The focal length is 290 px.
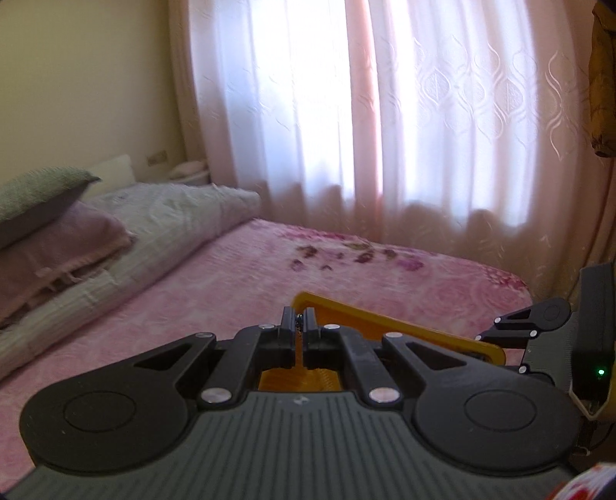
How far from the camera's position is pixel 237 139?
1.65 m

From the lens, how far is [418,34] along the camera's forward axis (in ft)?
2.69

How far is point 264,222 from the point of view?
38.23 inches

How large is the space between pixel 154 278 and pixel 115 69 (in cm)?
174.1

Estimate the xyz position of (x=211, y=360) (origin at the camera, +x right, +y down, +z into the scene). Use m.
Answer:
(-0.029, 0.038, 0.083)

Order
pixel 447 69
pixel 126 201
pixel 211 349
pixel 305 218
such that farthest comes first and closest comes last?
pixel 305 218, pixel 126 201, pixel 447 69, pixel 211 349

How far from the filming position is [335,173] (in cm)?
137.0

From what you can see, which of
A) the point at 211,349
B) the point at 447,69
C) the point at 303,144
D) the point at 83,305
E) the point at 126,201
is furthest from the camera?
the point at 303,144

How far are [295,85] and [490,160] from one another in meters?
0.96

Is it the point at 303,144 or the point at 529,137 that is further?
the point at 303,144

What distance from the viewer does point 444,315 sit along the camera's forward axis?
0.47 metres

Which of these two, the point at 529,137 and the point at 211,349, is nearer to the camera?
the point at 211,349

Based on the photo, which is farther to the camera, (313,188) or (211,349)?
(313,188)

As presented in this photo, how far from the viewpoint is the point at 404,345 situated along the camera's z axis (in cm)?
8.3

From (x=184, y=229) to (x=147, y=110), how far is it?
5.085 ft

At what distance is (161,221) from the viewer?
2.517 feet

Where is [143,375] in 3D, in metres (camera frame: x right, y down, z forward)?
(-0.042, 0.035, 0.062)

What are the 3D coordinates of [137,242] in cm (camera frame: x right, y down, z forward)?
(-43.6, 0.0, 68.0)

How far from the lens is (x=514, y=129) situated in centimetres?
77.6

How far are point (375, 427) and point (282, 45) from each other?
1556 mm

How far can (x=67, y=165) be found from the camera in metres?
1.35

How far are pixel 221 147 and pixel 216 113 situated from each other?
0.757ft

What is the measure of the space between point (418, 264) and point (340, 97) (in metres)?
0.88
